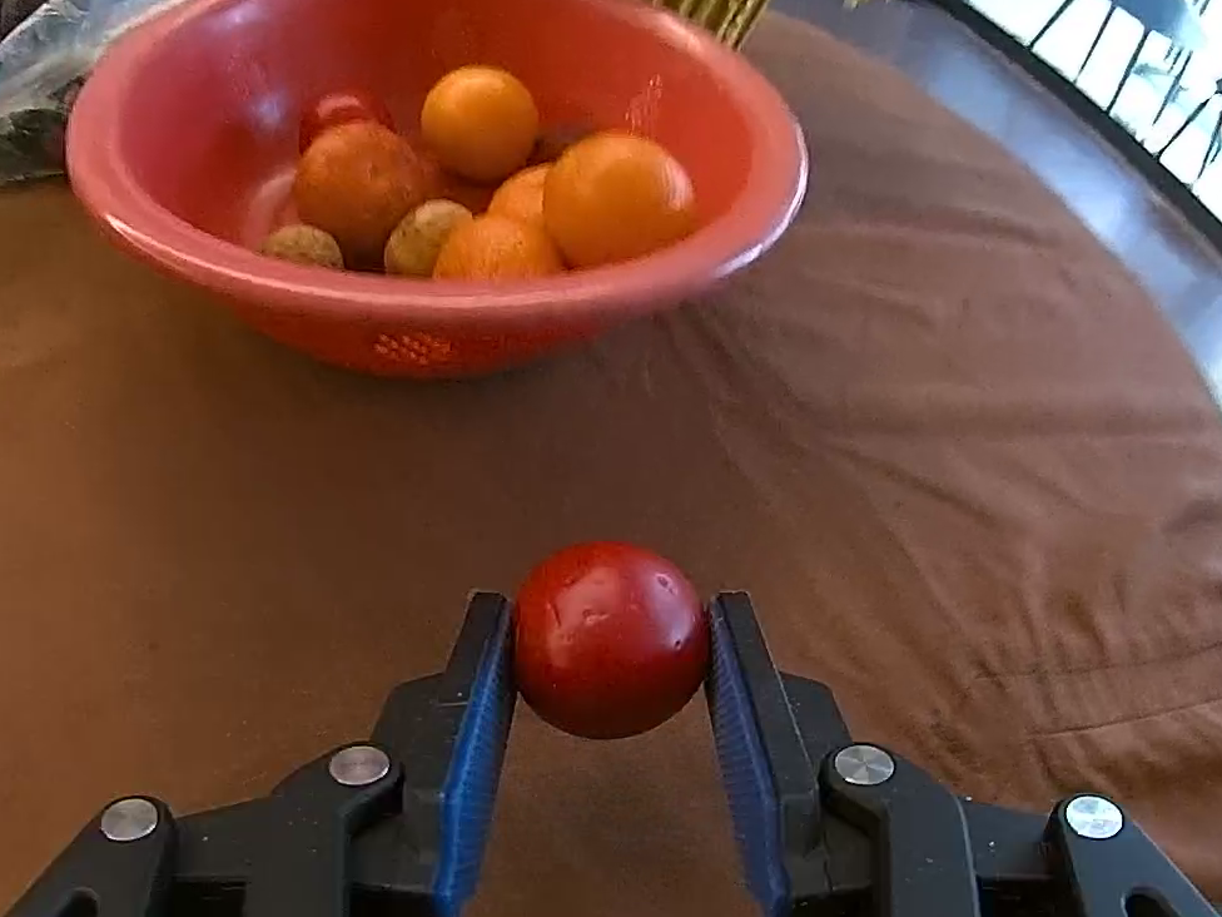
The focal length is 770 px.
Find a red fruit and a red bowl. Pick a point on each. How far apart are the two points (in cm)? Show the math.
Red fruit: pixel (611, 642), depth ≈ 10.5 cm
Red bowl: pixel (333, 34), depth ≈ 22.8 cm
Gap in the image plane ≈ 18.7 cm
Depth gap = 22.8 - 10.5 = 12.3 cm
Distance = √(gap in the image plane² + depth gap²) = √(18.7² + 12.3²) = 22.4 cm
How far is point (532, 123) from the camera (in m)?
0.23
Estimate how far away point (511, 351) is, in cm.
17.0
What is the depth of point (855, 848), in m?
0.07
